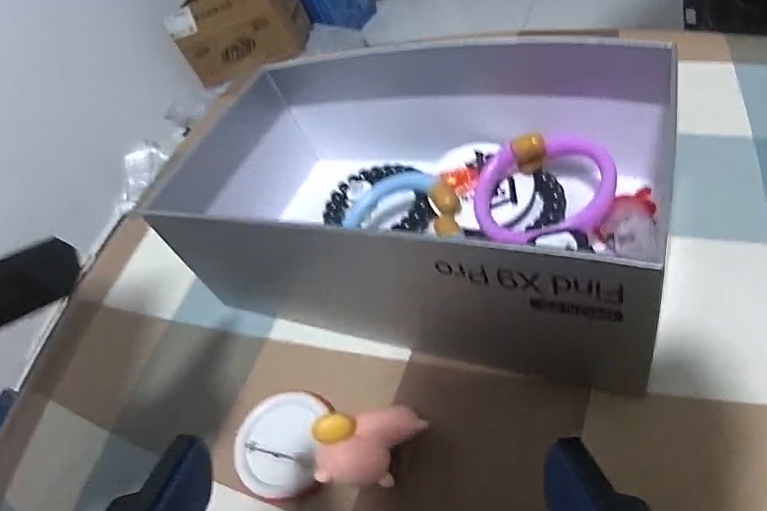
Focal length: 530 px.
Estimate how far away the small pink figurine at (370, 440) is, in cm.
15.7
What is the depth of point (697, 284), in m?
0.156
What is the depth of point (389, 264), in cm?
14.0
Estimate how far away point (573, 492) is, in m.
0.088
